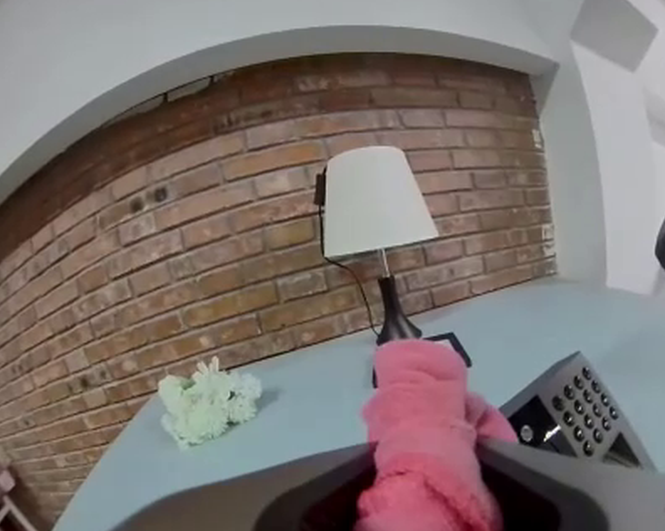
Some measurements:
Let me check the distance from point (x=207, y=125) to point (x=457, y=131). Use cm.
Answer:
around 59.8 centimetres
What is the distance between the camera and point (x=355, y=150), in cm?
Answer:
around 40.6 centimetres
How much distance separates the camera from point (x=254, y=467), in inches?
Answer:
around 9.7 inches
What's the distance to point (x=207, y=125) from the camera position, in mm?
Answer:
around 570 millimetres
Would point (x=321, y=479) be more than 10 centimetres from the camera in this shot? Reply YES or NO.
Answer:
NO
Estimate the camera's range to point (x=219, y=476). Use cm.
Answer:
around 24.6 centimetres
